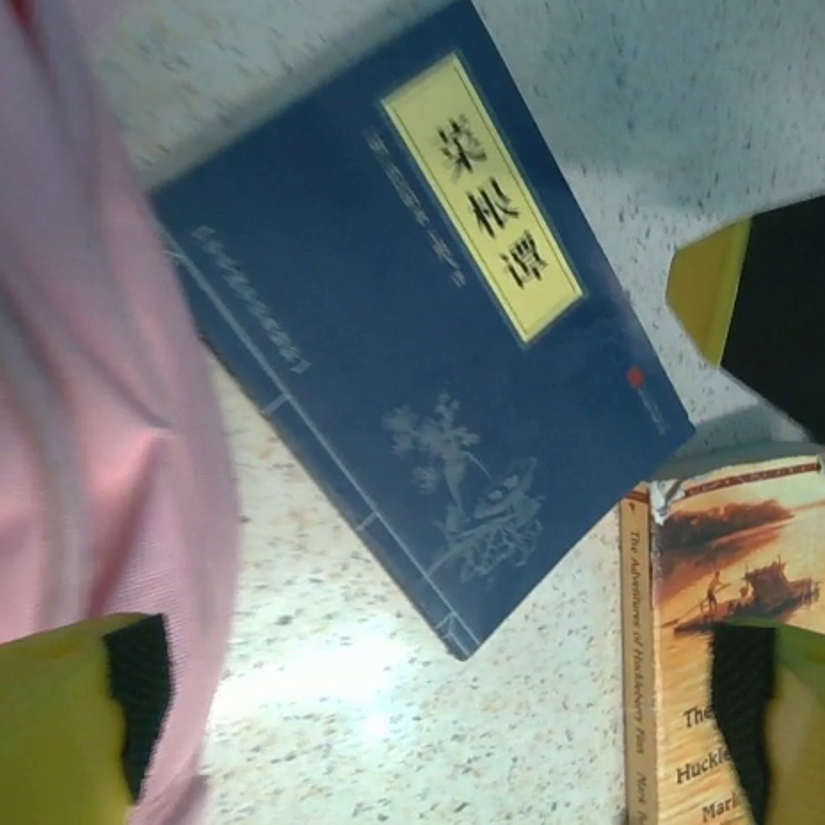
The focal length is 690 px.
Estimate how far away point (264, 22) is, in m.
0.203
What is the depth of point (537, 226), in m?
0.240
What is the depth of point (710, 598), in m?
0.292
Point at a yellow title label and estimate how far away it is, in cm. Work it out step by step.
Position in the image: (486, 200)
Edges: (417, 74), (552, 321)
Span in pixels = √((552 - 417)² + (321 - 74)²) = 281 px
Actual span ≈ 9.3 cm
Depth = focal length · actual span / span in pixels = 690 · 9.3 / 281 = 22.8 cm
